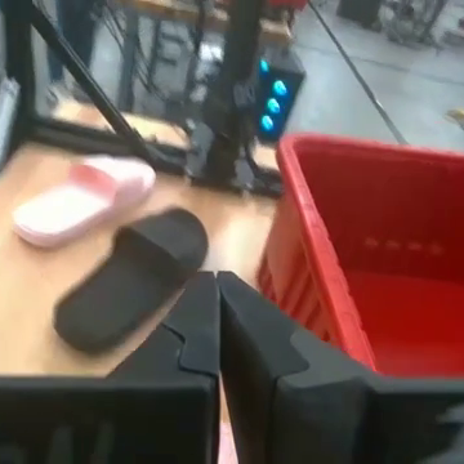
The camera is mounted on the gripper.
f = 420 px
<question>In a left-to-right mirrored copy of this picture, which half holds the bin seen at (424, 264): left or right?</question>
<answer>left</answer>
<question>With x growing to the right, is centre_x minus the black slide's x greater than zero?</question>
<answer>yes</answer>
